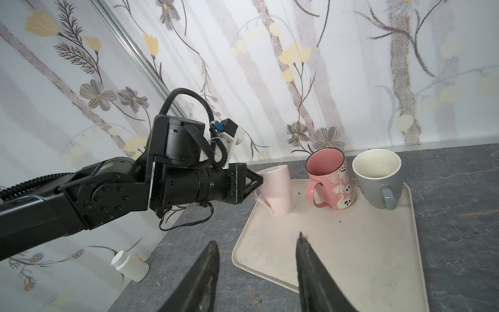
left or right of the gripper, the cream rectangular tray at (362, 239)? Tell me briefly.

Right, I think.

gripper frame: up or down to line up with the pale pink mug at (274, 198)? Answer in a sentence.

Shift down.

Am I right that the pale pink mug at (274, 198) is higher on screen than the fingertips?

Yes.

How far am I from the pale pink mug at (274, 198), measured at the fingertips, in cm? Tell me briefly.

Estimated at 31 centimeters.

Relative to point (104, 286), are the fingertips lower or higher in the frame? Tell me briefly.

In the frame, the fingertips appear higher than point (104, 286).

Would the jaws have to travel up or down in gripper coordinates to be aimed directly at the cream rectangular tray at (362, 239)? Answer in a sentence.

It's down.

